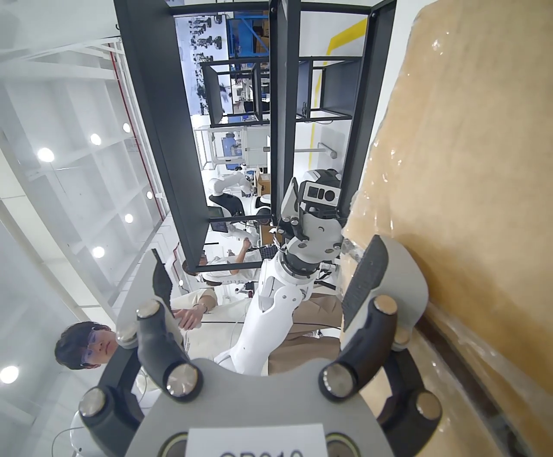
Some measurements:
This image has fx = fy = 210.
Query: the depth at the surface at 226,6?
Result: That's 552 mm.
Query: How far is it from the surface at 379,356 over to the surface at 165,181?
Result: 599 mm
Query: Which of the surface at 165,181 and the surface at 379,356 is at the front, depth-wise?
Result: That would be the surface at 379,356.
